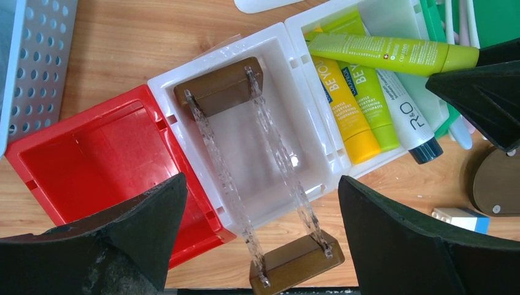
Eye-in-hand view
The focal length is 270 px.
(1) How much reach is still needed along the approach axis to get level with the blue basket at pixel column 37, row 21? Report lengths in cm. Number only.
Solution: 11.9
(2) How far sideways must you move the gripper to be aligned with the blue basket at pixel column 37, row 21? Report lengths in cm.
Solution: left: 17.1
